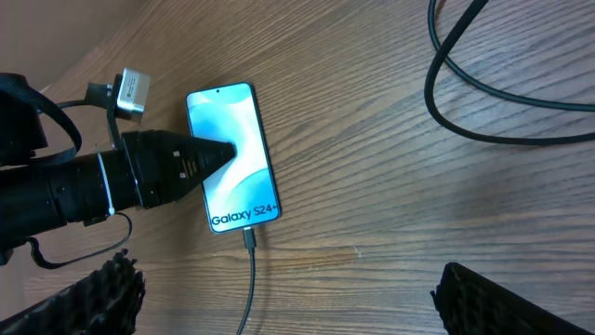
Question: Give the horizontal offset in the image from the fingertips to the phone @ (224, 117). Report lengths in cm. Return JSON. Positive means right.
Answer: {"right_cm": -8.1}

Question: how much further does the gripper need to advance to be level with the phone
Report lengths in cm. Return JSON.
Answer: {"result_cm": 26.1}

